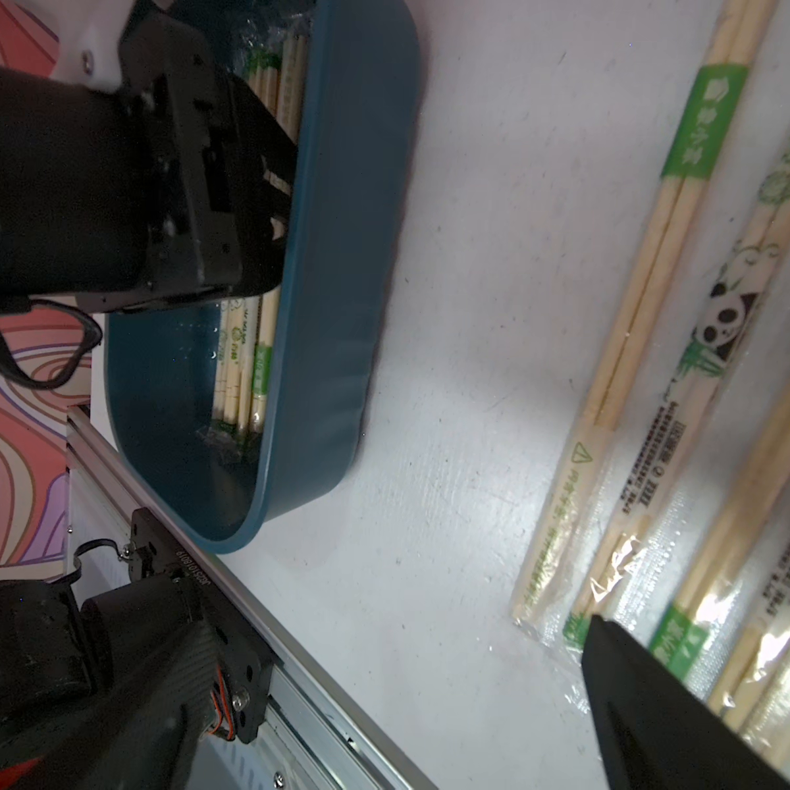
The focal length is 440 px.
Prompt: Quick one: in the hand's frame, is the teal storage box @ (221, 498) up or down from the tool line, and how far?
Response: 5.7cm down.

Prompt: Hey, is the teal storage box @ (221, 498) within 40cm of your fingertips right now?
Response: Yes.

